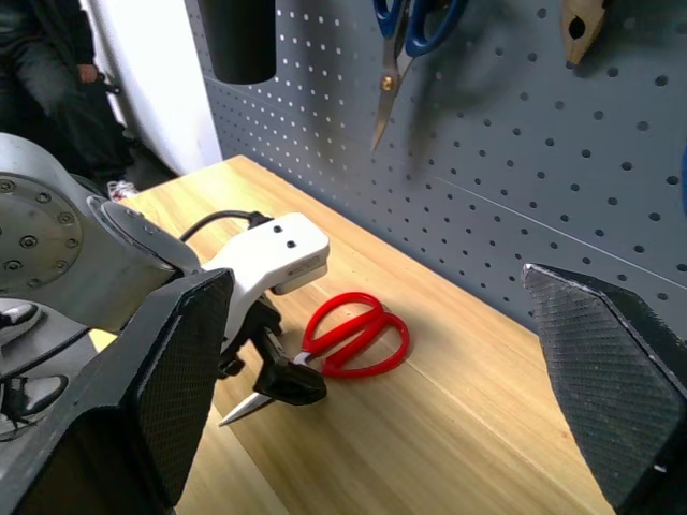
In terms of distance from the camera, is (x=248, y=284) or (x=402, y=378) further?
(x=402, y=378)

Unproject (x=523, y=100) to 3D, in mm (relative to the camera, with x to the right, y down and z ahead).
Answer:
(125, -106, 285)

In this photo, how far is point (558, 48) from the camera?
0.252 m

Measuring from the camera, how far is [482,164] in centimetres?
33.9

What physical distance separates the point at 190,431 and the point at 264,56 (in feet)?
1.260

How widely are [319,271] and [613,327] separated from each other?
8.40 inches

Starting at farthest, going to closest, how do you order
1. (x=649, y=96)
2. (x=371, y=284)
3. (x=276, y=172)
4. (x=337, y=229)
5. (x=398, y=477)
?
(x=276, y=172) > (x=337, y=229) > (x=371, y=284) > (x=398, y=477) > (x=649, y=96)

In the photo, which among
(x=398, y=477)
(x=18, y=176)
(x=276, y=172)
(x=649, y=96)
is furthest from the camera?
(x=276, y=172)

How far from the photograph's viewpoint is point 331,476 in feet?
0.915

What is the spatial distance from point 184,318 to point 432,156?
33.8cm

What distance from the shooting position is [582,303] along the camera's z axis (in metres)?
0.080

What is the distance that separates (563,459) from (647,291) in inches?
4.96

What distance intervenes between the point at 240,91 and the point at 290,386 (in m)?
0.479

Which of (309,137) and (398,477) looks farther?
(309,137)

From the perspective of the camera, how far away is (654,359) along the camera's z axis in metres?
0.063

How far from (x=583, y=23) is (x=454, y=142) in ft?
0.436

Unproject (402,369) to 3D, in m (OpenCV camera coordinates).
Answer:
(0.051, 0.091, 0.340)

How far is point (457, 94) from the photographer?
323 millimetres

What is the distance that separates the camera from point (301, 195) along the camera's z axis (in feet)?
1.841

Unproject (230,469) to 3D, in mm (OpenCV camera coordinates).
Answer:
(-74, 146, 288)

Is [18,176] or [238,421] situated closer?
[18,176]

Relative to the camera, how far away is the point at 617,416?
0.070 metres

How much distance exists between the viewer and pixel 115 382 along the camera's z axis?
0.061 m
